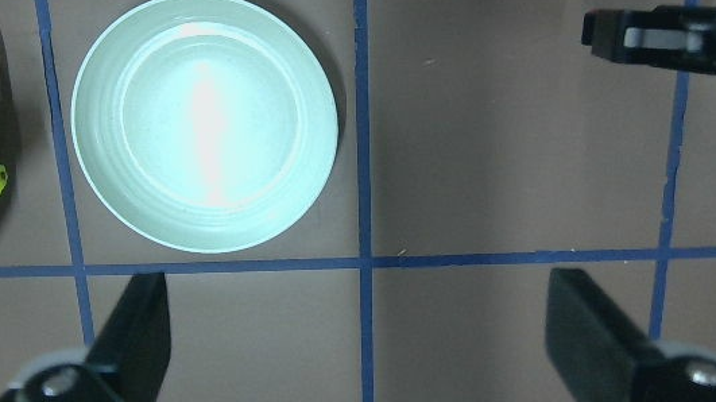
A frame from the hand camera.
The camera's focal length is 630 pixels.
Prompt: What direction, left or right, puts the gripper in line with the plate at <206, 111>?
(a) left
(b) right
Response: a

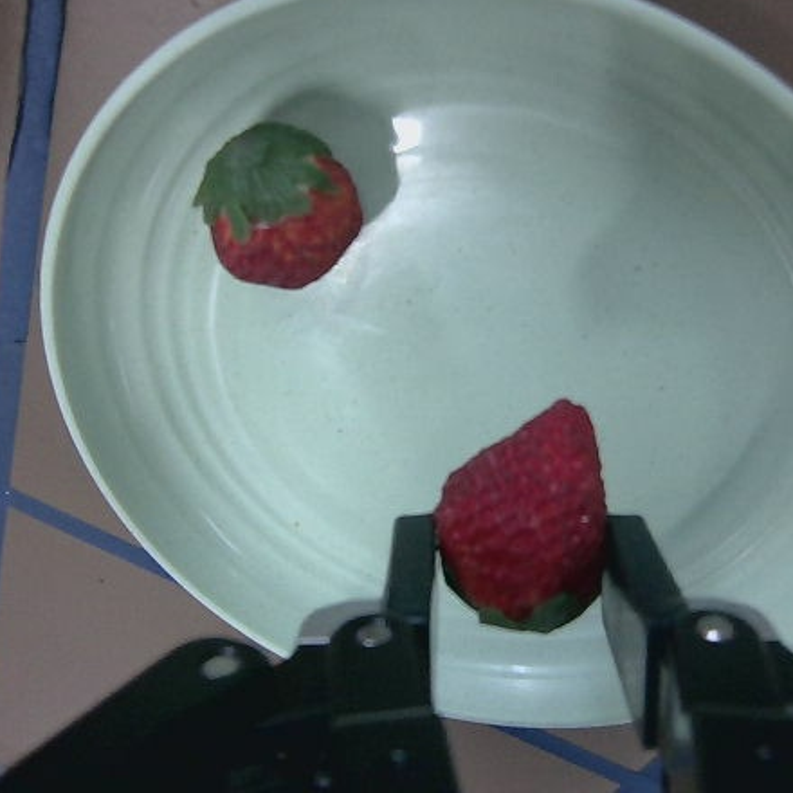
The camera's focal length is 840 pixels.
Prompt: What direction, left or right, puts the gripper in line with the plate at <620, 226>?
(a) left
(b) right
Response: b

